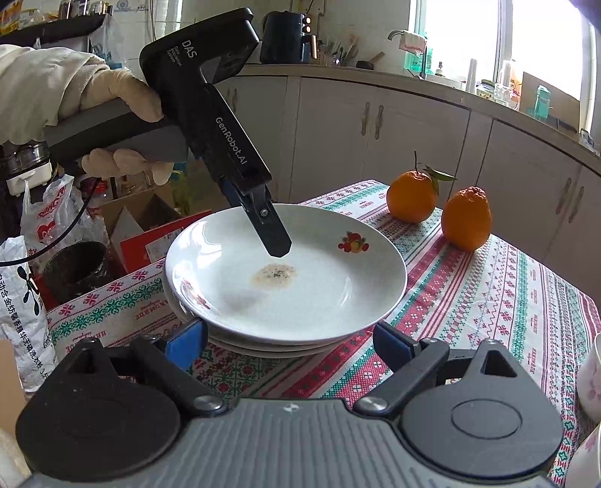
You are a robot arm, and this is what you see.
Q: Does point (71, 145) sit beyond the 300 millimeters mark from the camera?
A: no
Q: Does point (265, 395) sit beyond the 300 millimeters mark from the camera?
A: no
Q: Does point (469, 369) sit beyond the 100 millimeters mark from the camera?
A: no
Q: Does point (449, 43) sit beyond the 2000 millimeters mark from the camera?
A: no
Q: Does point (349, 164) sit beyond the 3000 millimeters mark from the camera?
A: no
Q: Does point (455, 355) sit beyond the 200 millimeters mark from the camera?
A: no
